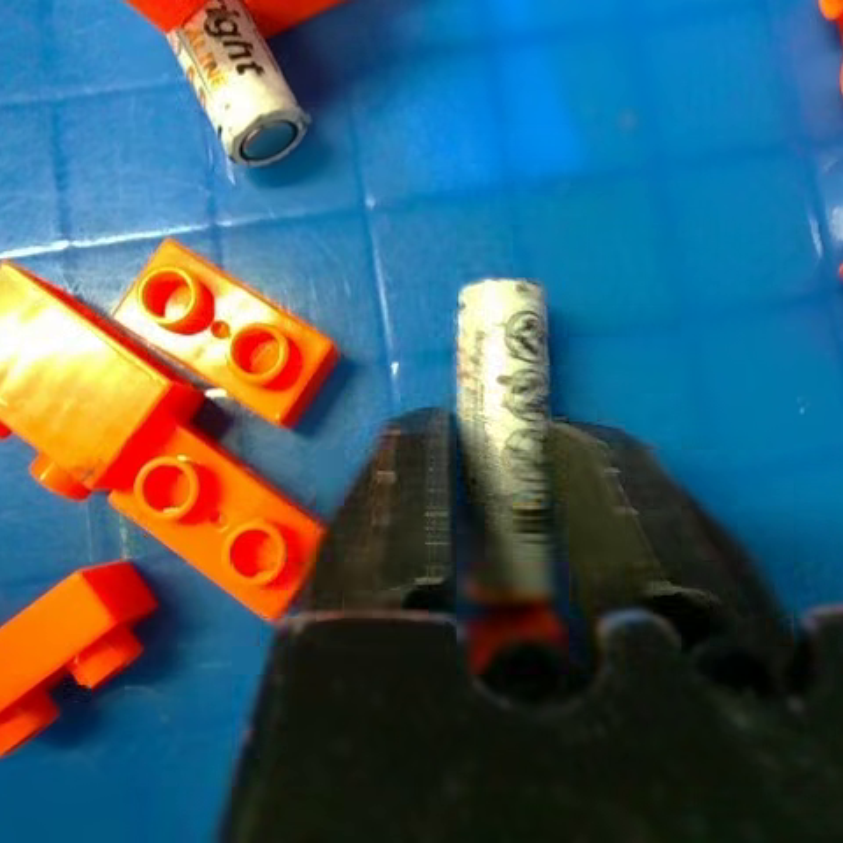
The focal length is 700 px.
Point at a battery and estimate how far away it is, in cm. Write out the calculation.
Position in the image: (248, 100)
Edge pixels: (200, 105), (274, 63)
Apparent span = √((274 - 200)² + (105 - 63)²) = 85 px
Physical span ≈ 1.4 cm
Distance from the camera = focal length · physical span / apparent span = 700 · 1.4 / 85 = 11.5 cm
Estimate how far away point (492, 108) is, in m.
0.125
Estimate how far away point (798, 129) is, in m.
0.125
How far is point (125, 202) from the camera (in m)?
0.123
